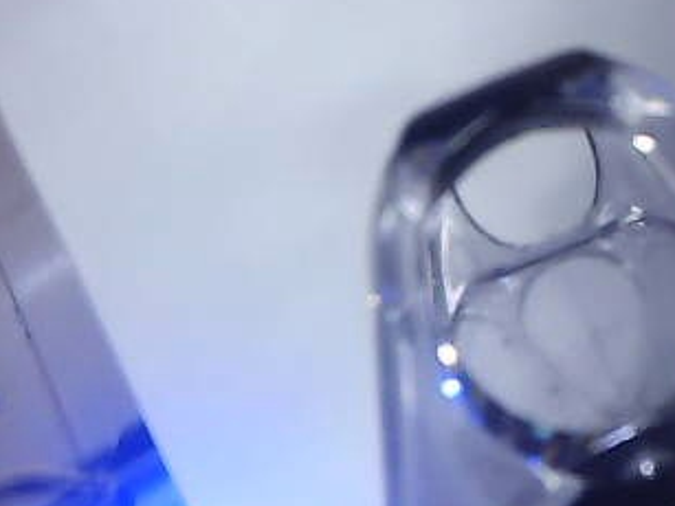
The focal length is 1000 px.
Q1. What's the distance to point x=330, y=267 from the camera position?
A1. about 22.8 centimetres

Q2. How far back from the lens is point x=269, y=337?
A2. about 23.9 centimetres

Q3. the depth at point x=181, y=267?
A3. about 24.9 centimetres

Q4. Point x=322, y=377 — depth?
A4. about 23.3 centimetres

Q5. is the camera less than 10 centimetres away from point x=297, y=449
(Y/N)
A5. N

Q6. point x=317, y=344 further than 30 centimetres from cam
(Y/N)
A6. N

